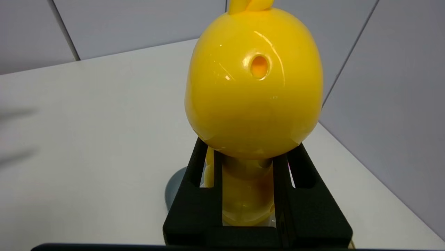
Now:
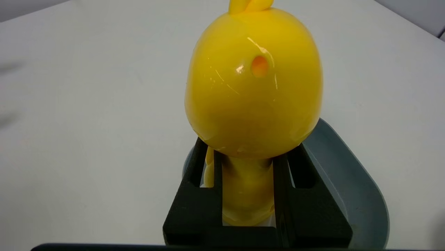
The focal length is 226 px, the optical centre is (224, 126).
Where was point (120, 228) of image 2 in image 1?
[121, 228]
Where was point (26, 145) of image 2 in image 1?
[46, 173]
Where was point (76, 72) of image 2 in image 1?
[82, 120]
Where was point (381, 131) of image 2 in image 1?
hidden
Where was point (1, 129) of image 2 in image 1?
[24, 160]
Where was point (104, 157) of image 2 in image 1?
[108, 183]
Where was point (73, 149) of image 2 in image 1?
[84, 177]
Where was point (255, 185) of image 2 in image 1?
moved
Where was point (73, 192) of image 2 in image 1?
[86, 206]
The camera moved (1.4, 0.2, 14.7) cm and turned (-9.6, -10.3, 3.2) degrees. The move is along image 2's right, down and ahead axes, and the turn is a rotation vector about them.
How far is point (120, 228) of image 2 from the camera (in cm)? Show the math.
Match in image 1: (121, 228)
Lens distortion: small
With the camera's turn undone = (121, 228) rotated by (9.6, 10.3, -3.2) degrees = (175, 185)
Disparity in x = 175 - 120 = 55 px
Pixels from centre = 175 - 224 = -49 px
Depth = (focal length * move right - pixels from centre * move ahead) / disparity = (226 * 1.4 - (-49) * 14.7) / 55 = (316.4 - (-720.3)) / 55 = 1036.7 / 55 = 18.8 cm
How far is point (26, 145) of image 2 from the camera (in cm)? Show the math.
Match in image 1: (46, 173)
Lens distortion: small
With the camera's turn undone = (46, 173) rotated by (9.6, 10.3, -3.2) degrees = (109, 139)
Disparity in x = 109 - 26 = 83 px
Pixels from centre = 109 - 224 = -115 px
Depth = (focal length * move right - pixels from centre * move ahead) / disparity = (226 * 1.4 - (-115) * 14.7) / 83 = (316.4 - (-1690.5)) / 83 = 2006.9 / 83 = 24.2 cm
